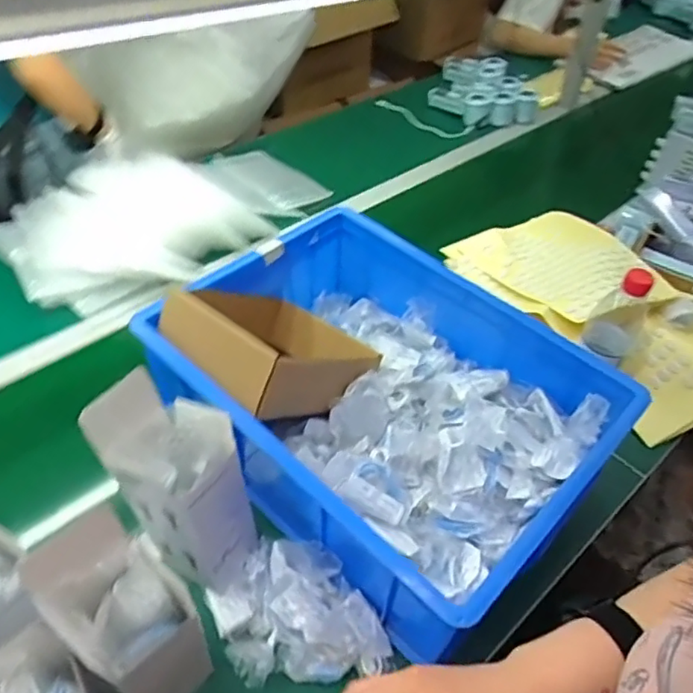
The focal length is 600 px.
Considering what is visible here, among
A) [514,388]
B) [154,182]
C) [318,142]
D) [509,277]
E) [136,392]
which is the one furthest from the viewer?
[318,142]

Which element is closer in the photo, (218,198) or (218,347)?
(218,347)

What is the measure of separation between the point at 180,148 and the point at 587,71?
985mm

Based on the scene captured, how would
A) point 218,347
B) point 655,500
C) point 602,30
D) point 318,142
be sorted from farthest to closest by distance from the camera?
point 602,30 > point 318,142 > point 655,500 > point 218,347

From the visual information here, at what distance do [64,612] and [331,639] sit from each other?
10.00 inches

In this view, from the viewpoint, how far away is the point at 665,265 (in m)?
0.944

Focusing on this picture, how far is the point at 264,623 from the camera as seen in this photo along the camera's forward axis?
586mm

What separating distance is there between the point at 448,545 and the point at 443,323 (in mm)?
284

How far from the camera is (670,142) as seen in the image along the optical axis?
1.037 m

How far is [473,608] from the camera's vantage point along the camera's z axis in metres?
0.477

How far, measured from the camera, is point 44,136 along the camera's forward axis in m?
1.063

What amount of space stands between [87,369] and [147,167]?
0.348 m

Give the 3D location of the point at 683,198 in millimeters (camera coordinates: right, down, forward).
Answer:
(569, -249, 1008)

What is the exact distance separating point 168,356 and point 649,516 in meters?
1.078

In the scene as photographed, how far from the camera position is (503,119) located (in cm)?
130.1

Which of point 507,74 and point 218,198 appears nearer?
point 218,198

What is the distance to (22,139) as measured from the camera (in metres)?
1.040

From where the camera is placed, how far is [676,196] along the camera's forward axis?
1.016m

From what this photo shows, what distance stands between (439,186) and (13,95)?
2.553 ft

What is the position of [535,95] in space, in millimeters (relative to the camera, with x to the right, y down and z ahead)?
(421, -558, 1330)

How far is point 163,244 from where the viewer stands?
0.921 m

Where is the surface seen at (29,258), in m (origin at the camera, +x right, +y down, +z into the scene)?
(-0.468, -0.130, 0.885)

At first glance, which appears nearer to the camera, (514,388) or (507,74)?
(514,388)
